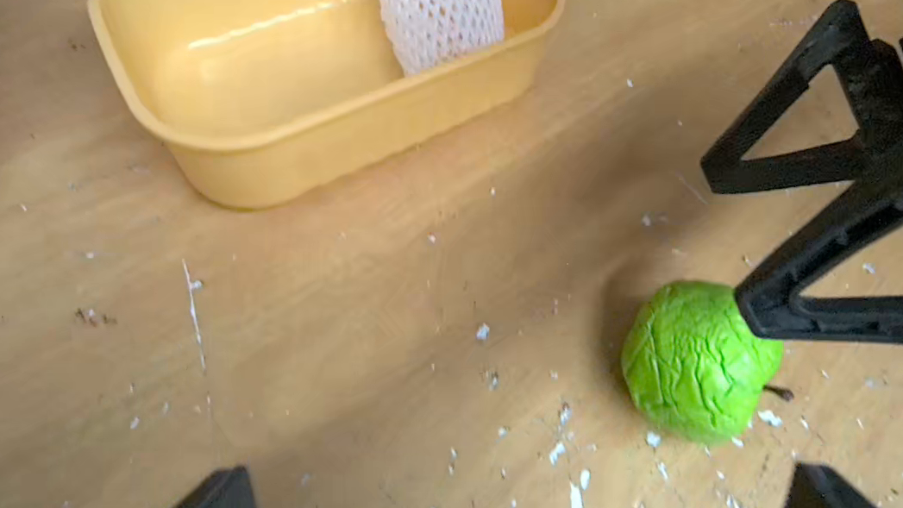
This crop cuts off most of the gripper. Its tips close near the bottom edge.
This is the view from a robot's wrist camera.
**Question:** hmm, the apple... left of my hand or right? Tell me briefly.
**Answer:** The apple? right.

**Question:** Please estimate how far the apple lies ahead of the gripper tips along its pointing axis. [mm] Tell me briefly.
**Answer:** The apple is 106 mm ahead.

